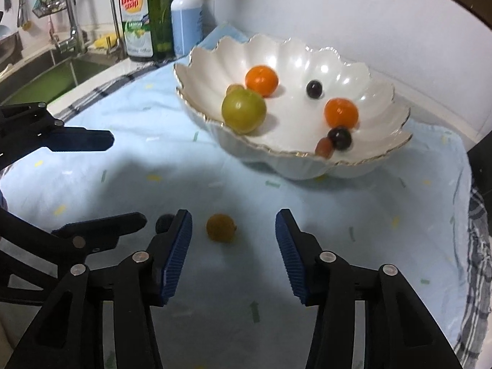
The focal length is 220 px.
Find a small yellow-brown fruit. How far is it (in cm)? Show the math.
Location: (220, 227)
Endpoints: (206, 225), (236, 230)
Span in pixels = sqrt((236 - 206)^2 + (230 - 225)^2) = 30 px
Real span ≈ 2.3 cm
Depth = focal length * real span / span in pixels = 220 * 2.3 / 30 = 16.9 cm
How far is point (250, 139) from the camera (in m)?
0.241
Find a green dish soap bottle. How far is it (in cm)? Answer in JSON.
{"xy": [146, 11], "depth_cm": 32.5}
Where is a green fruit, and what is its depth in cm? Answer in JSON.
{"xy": [243, 111], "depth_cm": 21.7}
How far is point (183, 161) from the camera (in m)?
0.220
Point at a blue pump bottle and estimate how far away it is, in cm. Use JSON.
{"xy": [187, 14], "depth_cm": 34.1}
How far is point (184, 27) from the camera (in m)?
0.358
